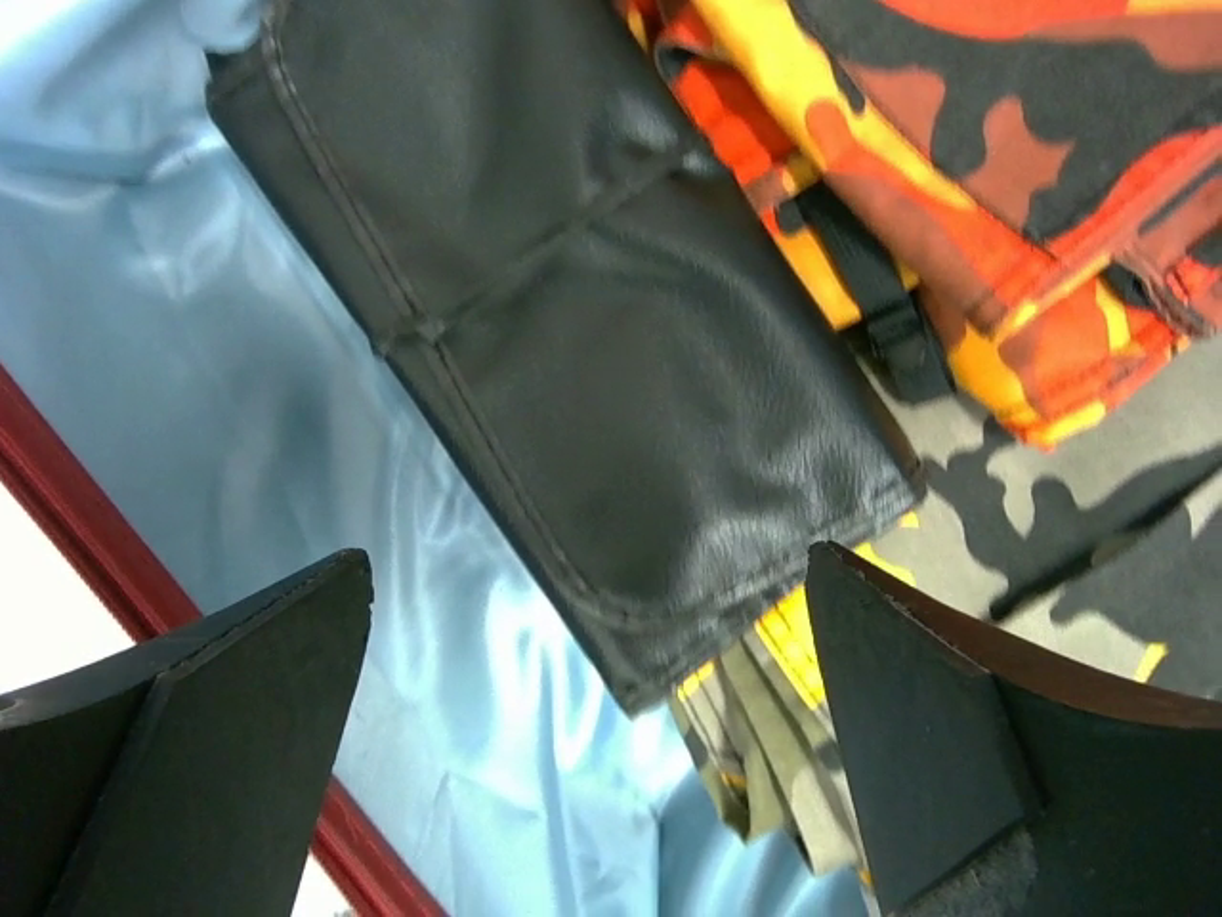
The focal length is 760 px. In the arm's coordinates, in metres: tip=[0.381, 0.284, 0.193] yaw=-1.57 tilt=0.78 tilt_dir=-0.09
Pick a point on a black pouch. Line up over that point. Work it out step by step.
Black pouch: at (499, 186)
Spot straight below the gripper: (575, 509)
Offset right in the image ≈ -0.020 m
Offset up in the image ≈ 0.091 m
Image right, in the arm's axes = (cos(yaw), sin(yaw)) = (cos(-1.57), sin(-1.57)) = (0.001, -1.000)
Image up, in the arm's axes = (-sin(yaw), cos(yaw)) = (1.000, 0.001)
Move = offset right × image right + offset up × image up = -0.020 × (0.001, -1.000) + 0.091 × (1.000, 0.001) = (0.091, 0.020) m
Goal = tip + move = (0.381, 0.284) + (0.091, 0.020) = (0.472, 0.304) m
Length of the move = √(0.091² + 0.020²) = 0.093 m
Already lined up (within 0.02 m)? 0.093 ≥ 0.02, so no
